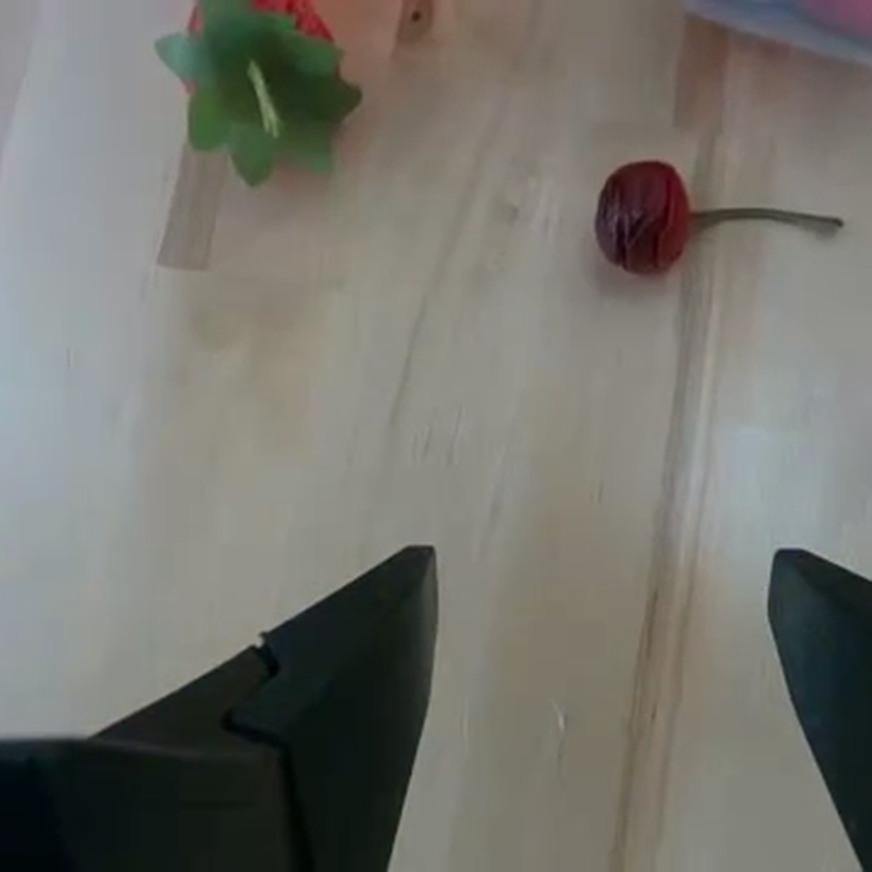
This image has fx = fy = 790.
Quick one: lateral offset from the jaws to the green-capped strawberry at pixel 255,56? left: 6 cm
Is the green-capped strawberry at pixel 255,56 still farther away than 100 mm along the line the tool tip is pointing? nope
